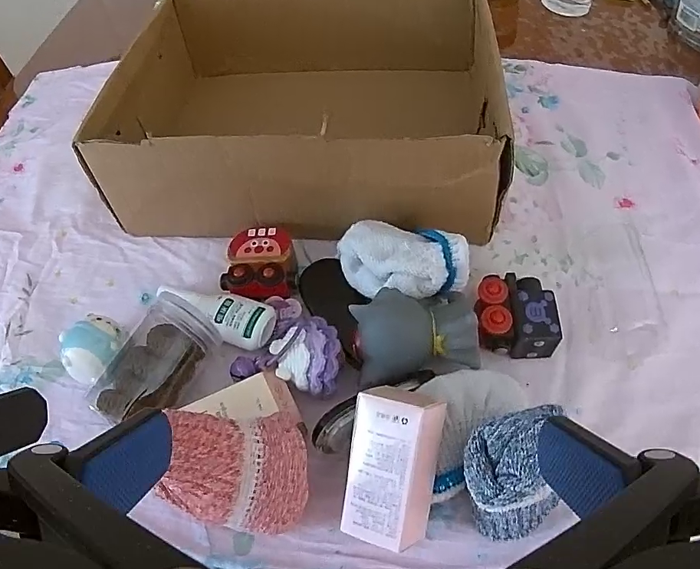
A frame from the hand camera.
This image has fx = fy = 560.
(1) How far is the empty cardboard box near (x=300, y=174) from where the picture was taken (mm)? Answer in JSON.
Solution: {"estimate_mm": 354}
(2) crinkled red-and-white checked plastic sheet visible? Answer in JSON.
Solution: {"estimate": false}
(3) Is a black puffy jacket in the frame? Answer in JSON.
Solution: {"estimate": false}
